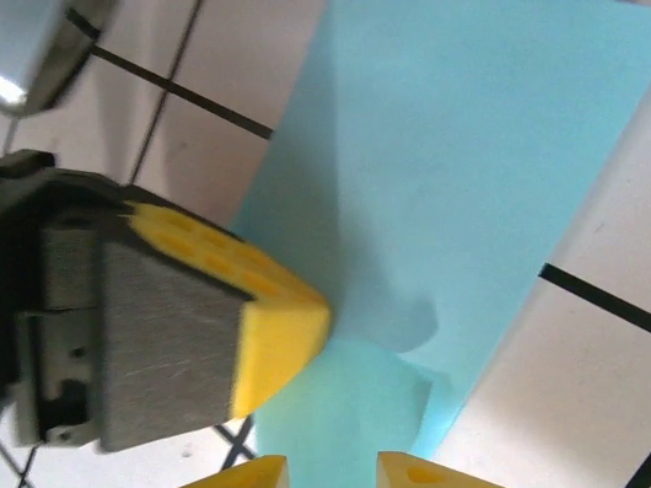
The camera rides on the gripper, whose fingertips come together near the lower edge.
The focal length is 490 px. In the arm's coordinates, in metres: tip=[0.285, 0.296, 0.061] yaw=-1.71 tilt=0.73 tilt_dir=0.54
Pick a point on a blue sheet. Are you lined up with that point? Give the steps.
Blue sheet: pixel (447, 134)
Spot straight below the gripper: (419, 432)
Error right in the picture ≈ 0.013 m
Error up in the picture ≈ 0.084 m
Picture right, in the arm's axes = (cos(yaw), sin(yaw)) = (cos(-1.71), sin(-1.71)) = (-0.139, -0.990)
Picture up, in the arm's axes = (-sin(yaw), cos(yaw)) = (0.990, -0.139)
Move = error right × picture right + error up × picture up = 0.013 × (-0.139, -0.990) + 0.084 × (0.990, -0.139) = (0.081, -0.025) m
New position = tip + move = (0.285, 0.296) + (0.081, -0.025) = (0.366, 0.271) m
Distance to move = √(0.081² + (-0.025)²) = 0.085 m
Lined up (within 0.02 m)? 0.085 ≥ 0.02, so no
